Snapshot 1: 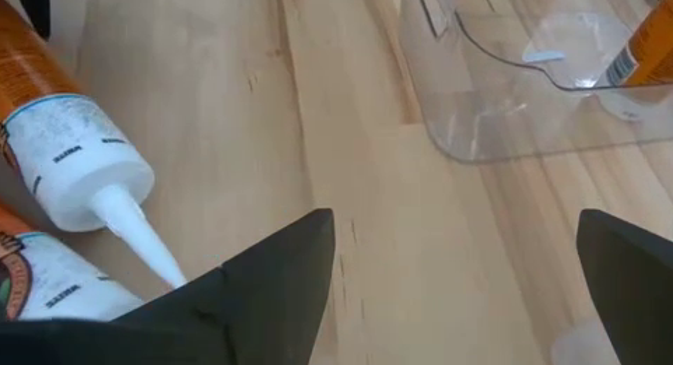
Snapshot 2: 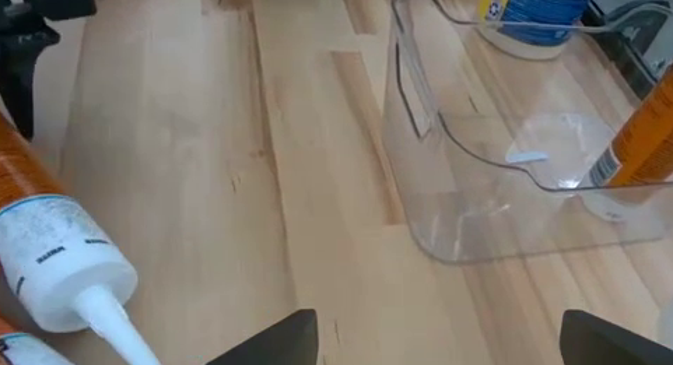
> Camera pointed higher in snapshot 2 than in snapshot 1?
Yes
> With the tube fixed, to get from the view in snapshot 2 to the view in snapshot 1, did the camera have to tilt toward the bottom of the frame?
Yes
